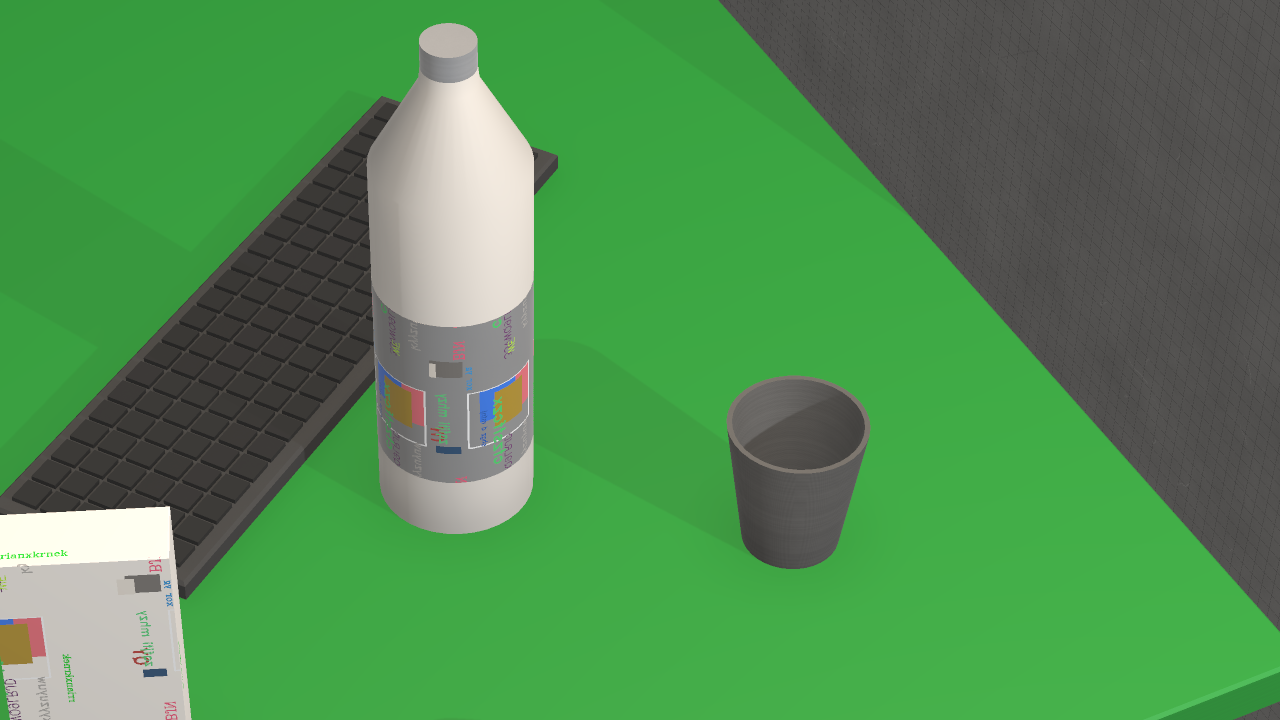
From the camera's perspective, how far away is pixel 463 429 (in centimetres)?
179.2

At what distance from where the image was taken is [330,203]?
6.675 ft

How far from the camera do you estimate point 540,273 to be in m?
2.015

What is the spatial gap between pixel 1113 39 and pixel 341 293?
0.492 meters

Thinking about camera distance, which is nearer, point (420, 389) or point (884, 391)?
point (420, 389)

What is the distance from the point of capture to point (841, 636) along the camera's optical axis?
1793mm

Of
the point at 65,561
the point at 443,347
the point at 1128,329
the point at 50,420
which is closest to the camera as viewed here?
the point at 65,561

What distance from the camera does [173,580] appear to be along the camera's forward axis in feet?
5.316

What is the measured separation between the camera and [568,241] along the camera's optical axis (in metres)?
2.039

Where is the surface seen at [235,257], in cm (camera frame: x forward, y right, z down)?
(199.8, -24.7, -6.3)

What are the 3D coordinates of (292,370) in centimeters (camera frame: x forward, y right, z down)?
(191.8, -20.4, 0.6)

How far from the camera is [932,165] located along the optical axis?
7.397 ft

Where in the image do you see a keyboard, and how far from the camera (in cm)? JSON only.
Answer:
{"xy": [236, 373], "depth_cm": 191.8}

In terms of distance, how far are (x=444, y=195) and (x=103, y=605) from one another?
274 mm

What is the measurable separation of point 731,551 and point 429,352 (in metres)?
0.216

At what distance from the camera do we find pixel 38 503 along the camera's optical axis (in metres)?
1.831

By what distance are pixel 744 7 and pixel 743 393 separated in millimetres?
706

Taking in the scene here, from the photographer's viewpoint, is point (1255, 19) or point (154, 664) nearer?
point (154, 664)
